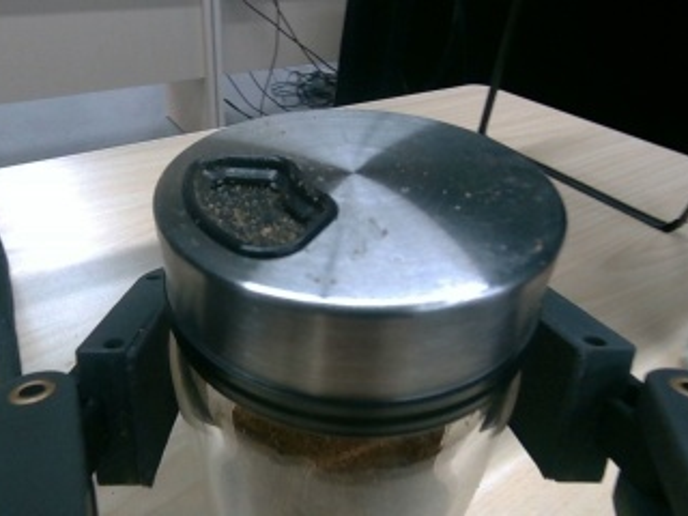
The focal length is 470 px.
Planning a pinch grasp: is the brushed steel lid at column 362, row 226 narrower than the 0.02 m finger gap? no
Can you tell how far the brushed steel lid at column 362, row 226 is from the camera in m? 0.067
